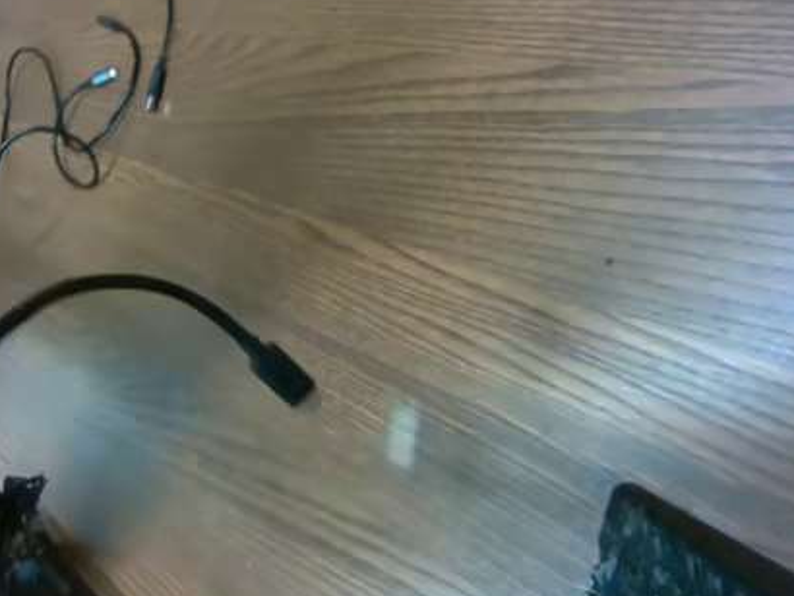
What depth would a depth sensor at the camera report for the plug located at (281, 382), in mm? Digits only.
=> 437
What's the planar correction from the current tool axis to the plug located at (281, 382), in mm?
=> 26 to the left, 173 down
